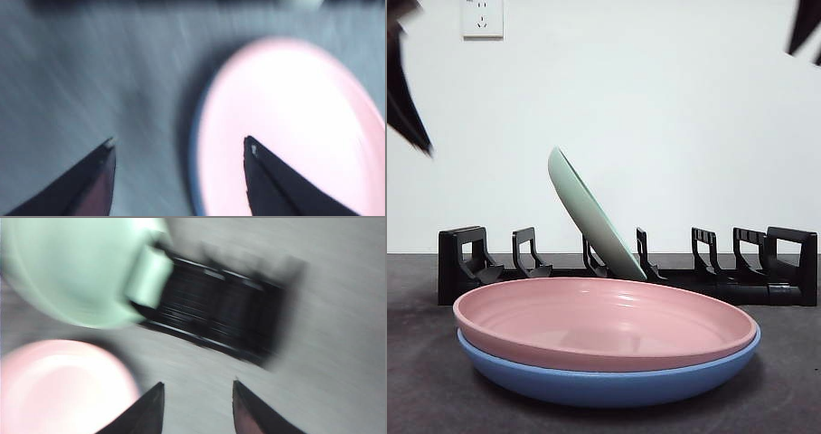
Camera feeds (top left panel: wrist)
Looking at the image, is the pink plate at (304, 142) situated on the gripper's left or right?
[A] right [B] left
[A]
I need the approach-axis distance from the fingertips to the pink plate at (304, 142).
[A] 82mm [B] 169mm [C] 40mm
[B]
